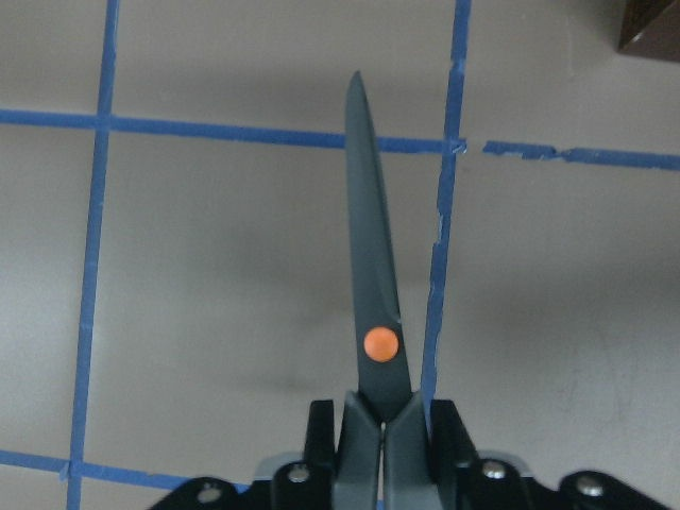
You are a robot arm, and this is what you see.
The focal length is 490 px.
Q: Range to point (440, 125) in inches?
A: That's 12.8 in.
Q: Roughly how far is point (643, 265) from point (440, 125) in the actual scene in inches?
A: That's roughly 6.3 in.
Q: Give me the range from the camera to point (54, 474). Answer in inches.
A: Point (54, 474) sits about 13.5 in away.
Q: How far off is point (74, 244) from point (54, 474) in inches?
A: Roughly 6.4 in in a straight line.
Q: Determine the distance from point (596, 66) to point (125, 436). Answer in inches.
A: Straight line: 15.8 in.
Q: Is distance camera to point (643, 265) smaller than 30 in?
A: yes
Q: What's the depth of point (596, 66) in this frame in inches?
A: That's 12.6 in.
